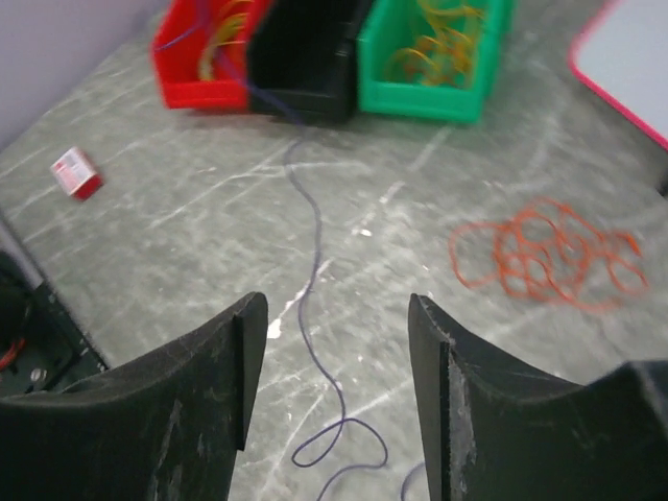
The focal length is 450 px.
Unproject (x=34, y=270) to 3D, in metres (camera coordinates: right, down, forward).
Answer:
(-0.340, 0.023, 0.527)

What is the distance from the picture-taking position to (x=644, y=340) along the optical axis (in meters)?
0.324

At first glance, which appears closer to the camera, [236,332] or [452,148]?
[236,332]

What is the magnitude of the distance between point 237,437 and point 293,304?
305mm

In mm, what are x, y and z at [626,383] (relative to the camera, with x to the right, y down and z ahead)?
(24, 11, 35)

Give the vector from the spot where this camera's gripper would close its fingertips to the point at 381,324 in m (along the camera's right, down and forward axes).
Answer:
(0.040, 0.045, 0.238)

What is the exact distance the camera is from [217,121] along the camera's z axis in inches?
21.69

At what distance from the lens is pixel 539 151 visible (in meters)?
0.413

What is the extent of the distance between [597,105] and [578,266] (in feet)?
0.555

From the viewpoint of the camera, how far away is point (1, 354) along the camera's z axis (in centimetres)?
47.4

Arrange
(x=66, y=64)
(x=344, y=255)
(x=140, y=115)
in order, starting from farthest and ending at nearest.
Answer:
(x=66, y=64) > (x=140, y=115) > (x=344, y=255)

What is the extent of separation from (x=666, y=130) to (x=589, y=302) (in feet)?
0.519

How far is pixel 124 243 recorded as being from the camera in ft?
1.671

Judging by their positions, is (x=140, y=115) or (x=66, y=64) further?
(x=66, y=64)

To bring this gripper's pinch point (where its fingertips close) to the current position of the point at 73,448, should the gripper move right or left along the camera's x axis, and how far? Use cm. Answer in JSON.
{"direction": "left", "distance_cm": 3.0}

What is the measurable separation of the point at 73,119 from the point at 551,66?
60.8cm

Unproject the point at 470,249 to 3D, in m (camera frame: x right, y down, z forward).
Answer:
(0.119, -0.001, 0.392)

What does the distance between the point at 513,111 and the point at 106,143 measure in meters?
0.492

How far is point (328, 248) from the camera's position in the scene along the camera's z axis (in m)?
0.433

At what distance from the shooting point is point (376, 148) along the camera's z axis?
0.467 m

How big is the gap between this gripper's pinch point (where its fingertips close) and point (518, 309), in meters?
0.259

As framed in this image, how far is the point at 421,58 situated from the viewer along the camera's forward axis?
47.0cm

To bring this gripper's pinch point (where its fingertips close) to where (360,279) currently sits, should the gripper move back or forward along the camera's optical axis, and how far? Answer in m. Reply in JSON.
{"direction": "forward", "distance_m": 0.261}

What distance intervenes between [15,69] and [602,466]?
78.5cm

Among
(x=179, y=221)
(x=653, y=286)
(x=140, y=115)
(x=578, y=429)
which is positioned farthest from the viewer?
(x=140, y=115)

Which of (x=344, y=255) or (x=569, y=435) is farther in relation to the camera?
(x=344, y=255)

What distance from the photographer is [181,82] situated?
0.555 m
